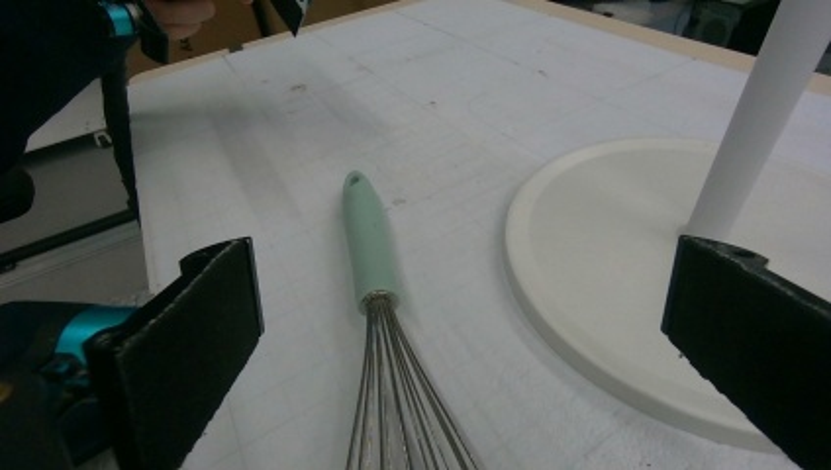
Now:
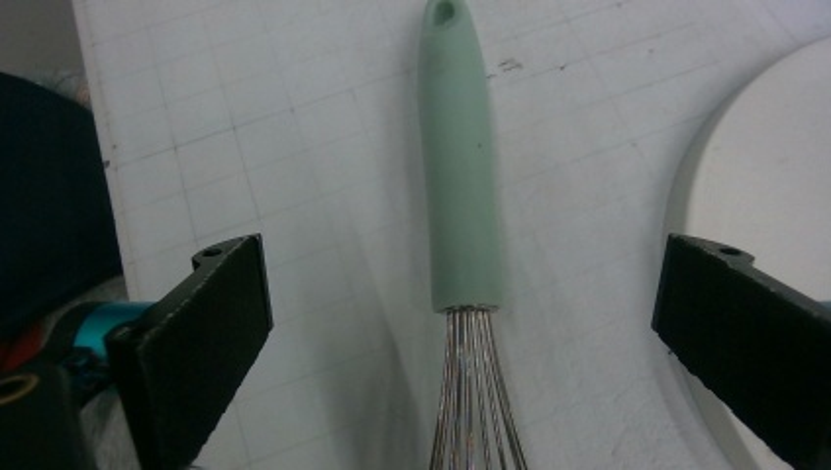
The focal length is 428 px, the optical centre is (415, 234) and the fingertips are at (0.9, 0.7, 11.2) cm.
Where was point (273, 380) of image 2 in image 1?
[258, 390]
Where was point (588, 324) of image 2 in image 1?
[467, 314]
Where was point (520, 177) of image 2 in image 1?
[411, 250]
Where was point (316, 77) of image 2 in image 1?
[285, 228]
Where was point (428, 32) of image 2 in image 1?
[345, 190]
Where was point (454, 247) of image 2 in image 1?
[365, 270]
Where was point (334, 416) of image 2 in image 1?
[302, 403]
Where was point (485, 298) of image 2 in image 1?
[384, 287]
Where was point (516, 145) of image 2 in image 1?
[407, 236]
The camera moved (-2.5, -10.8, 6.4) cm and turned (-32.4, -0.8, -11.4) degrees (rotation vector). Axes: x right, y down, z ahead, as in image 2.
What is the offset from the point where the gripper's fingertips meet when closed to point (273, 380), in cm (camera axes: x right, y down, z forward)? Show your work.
Match in image 1: (258, 390)
Lens distortion: small
With the camera's turn undone = (258, 390) rotated by (32.4, 0.8, 11.4) degrees = (265, 109)
Disparity in y = 109 - 380 = -271 px
Pixels from centre = 109 - 234 = -125 px
Depth = (focal length * move down - pixels from centre * move ahead) / disparity = (428 * (-10.8) - (-125) * 6.4) / (-271) = (-4622.4 - (-800)) / (-271) = -3822.4 / (-271) = 14.1 cm
Right of the camera = (x - centre x) * depth / focal length = (273 - 415) * 14.1 / 428 = -4.7 cm
Down from the camera = (y - centre y) * depth / focal length = (380 - 234) * 14.1 / 428 = 4.8 cm
Offset = (right, down, depth) - fingertips = (-4.7, 4.8, 14.1) - (0.9, 0.7, 11.2) = (-5.6, 4.1, 2.9) cm
Between the fingers? no
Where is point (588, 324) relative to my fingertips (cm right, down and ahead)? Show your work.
Match in image 1: (467, 314)
Lens distortion: small
With the camera's turn undone = (467, 314) rotated by (32.4, 0.8, 11.4) degrees = (484, 75)
Disparity in y = 75 - 324 = -249 px
Pixels from centre = 75 - 234 = -159 px
Depth = (focal length * move down - pixels from centre * move ahead) / disparity = (428 * (-10.8) - (-159) * 6.4) / (-249) = (-4622.4 - (-1017.6)) / (-249) = -3604.8 / (-249) = 14.5 cm
Right of the camera = (x - centre x) * depth / focal length = (588 - 415) * 14.5 / 428 = 5.9 cm
Down from the camera = (y - centre y) * depth / focal length = (324 - 234) * 14.5 / 428 = 3.0 cm
Offset = (right, down, depth) - fingertips = (5.9, 3.0, 14.5) - (0.9, 0.7, 11.2) = (5.0, 2.3, 3.3) cm
Between the fingers? no
